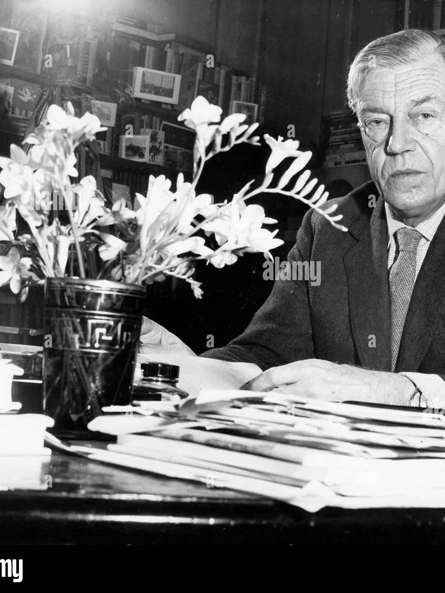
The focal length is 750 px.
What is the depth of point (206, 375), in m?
1.10
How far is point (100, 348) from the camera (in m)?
0.70
